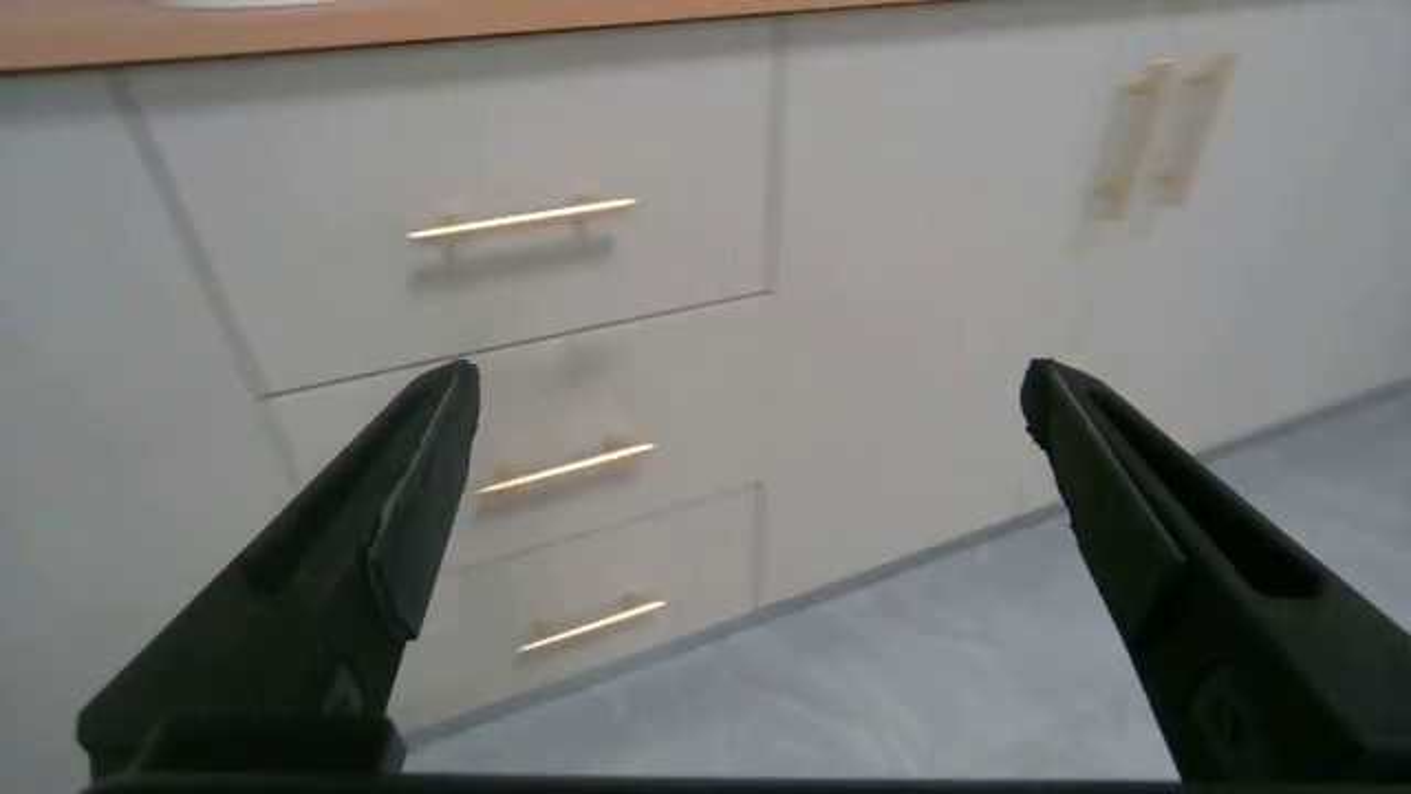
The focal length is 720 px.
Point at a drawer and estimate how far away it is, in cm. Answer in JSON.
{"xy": [331, 151], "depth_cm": 43.2}
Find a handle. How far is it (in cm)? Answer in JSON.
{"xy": [640, 605], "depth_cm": 80.2}
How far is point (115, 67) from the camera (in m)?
0.368
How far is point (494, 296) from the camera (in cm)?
52.7
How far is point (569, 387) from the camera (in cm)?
59.7
